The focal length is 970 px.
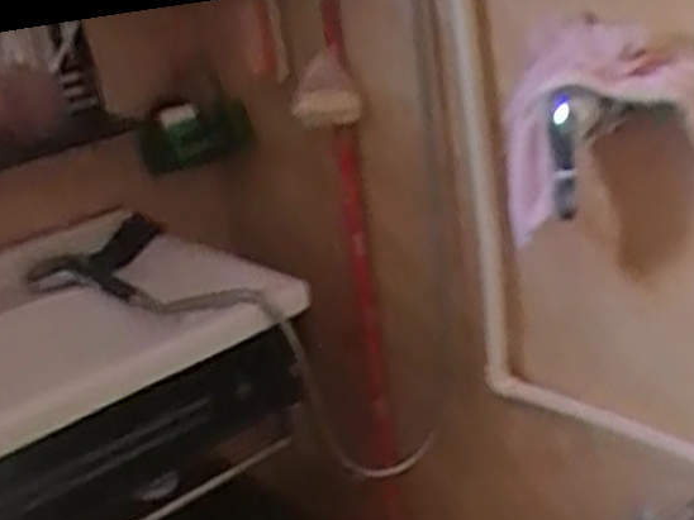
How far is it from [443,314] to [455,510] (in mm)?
321

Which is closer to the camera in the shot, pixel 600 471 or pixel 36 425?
pixel 36 425

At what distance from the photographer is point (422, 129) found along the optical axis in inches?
39.90

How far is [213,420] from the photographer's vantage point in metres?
1.11

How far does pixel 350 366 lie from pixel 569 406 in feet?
0.88

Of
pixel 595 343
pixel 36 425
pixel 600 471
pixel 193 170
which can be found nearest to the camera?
pixel 36 425

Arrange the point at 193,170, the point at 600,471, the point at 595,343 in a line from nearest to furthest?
the point at 595,343 → the point at 600,471 → the point at 193,170

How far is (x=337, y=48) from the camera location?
1029 millimetres

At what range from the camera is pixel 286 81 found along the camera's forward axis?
1145mm

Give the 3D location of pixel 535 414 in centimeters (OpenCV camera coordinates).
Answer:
(22.5, 18.5, 115.5)

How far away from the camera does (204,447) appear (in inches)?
44.96

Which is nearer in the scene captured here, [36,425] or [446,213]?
[36,425]

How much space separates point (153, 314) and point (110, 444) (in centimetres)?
27.1

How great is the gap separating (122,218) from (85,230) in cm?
5.4

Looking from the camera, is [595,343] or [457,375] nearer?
[595,343]

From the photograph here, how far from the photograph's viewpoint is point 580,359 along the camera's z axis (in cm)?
107.9

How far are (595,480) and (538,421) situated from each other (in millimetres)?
113

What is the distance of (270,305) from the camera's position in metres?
1.09

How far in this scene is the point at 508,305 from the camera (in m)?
1.05

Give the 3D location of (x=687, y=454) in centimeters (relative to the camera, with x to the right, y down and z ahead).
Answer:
(39.1, 22.4, 109.8)

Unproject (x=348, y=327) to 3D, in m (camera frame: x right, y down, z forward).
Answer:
(0.002, 0.081, 1.169)

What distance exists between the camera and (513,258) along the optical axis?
38.42 inches

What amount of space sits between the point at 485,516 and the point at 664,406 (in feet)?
1.23
